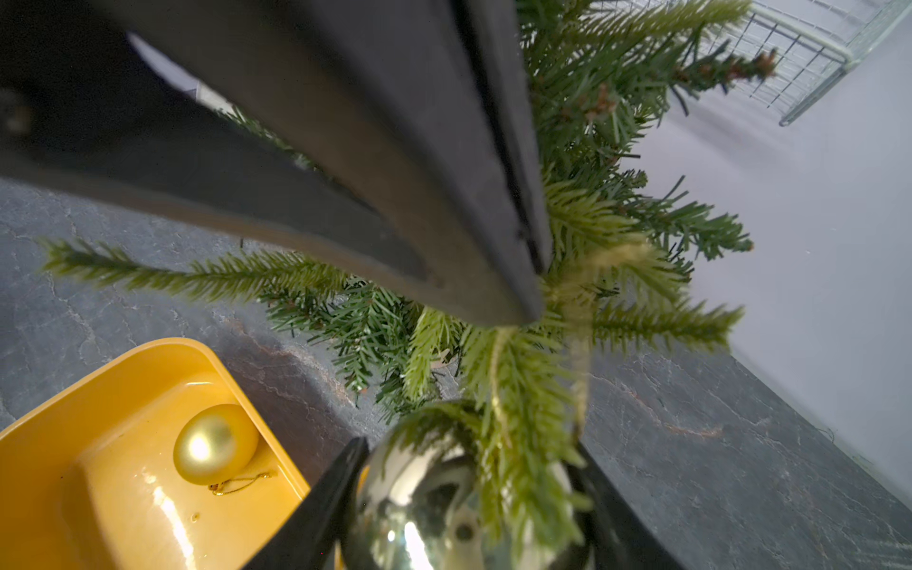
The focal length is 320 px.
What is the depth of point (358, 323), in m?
0.167
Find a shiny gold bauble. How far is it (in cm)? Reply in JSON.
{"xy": [216, 442], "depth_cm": 25.7}
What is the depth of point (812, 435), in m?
0.383
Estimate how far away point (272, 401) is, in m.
0.323
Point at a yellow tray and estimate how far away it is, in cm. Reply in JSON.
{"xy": [99, 503], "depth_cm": 26.5}
